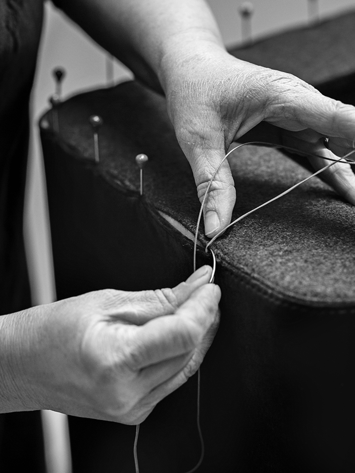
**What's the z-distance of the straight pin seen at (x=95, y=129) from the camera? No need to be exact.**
52 cm or so.

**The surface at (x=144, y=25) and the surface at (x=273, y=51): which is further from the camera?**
The more distant is the surface at (x=273, y=51).

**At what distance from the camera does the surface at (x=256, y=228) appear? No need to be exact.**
It's about 43 cm away.

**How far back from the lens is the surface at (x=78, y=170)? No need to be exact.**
About 53 cm from the camera.

